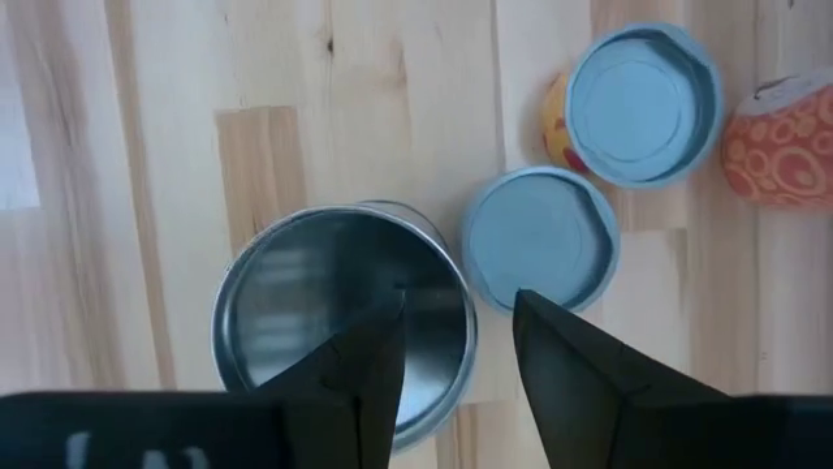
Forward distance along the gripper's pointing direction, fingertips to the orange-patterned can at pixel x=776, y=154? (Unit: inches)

Approximately 3.0in.

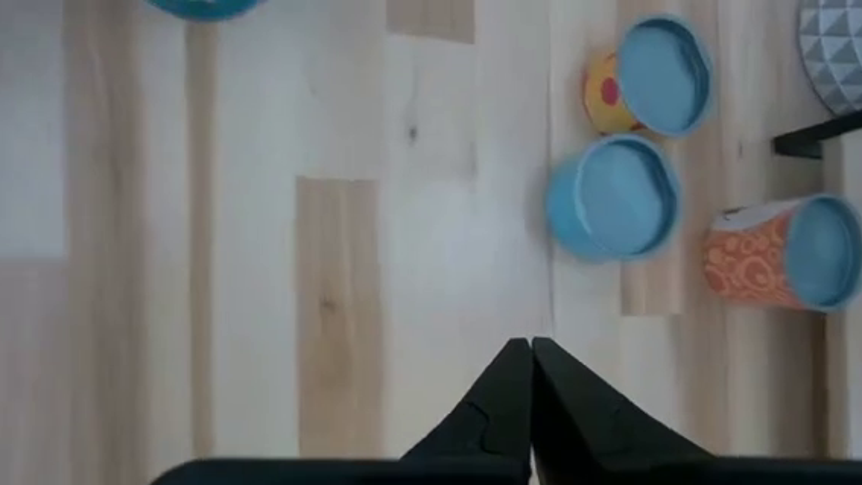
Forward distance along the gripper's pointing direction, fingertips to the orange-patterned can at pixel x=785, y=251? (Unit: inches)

Approximately 5.9in.

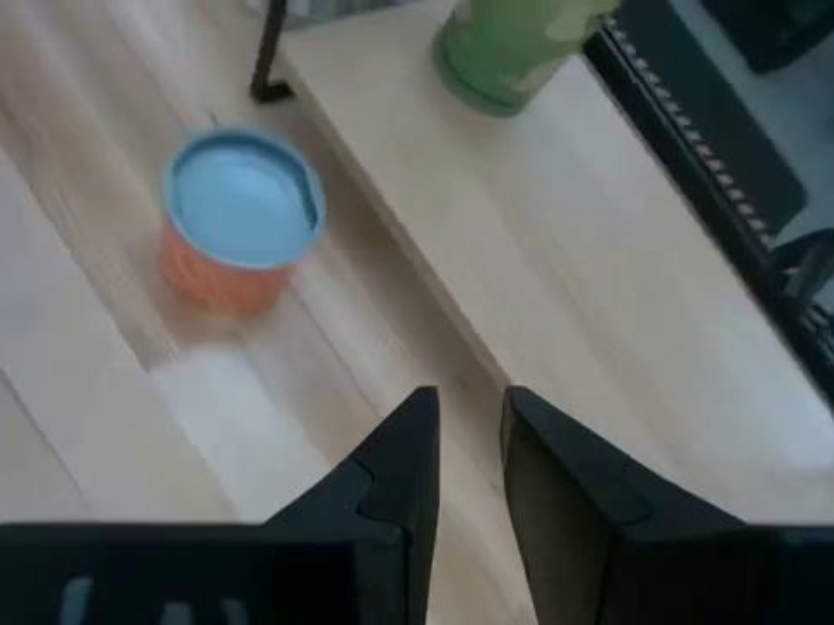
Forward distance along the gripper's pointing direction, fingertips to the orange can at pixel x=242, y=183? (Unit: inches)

Approximately 5.5in.

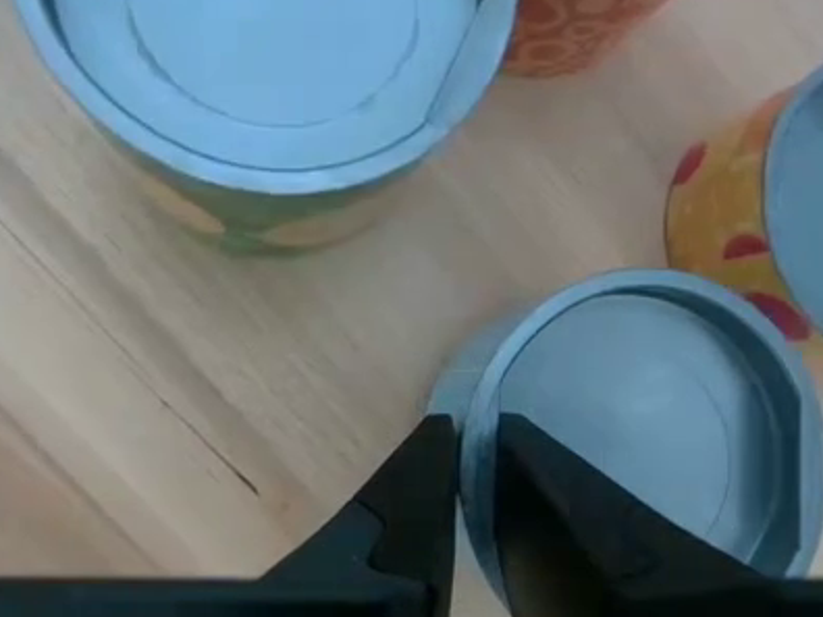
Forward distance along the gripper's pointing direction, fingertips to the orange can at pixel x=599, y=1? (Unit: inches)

Approximately 2.6in.

